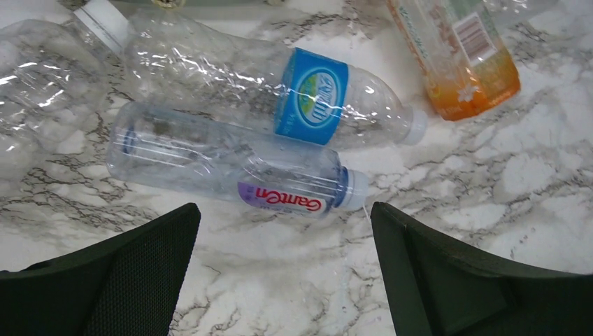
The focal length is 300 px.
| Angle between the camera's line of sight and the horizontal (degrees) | 78° |
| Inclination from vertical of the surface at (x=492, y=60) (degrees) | 82° |
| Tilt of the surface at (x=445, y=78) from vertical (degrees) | 24° |
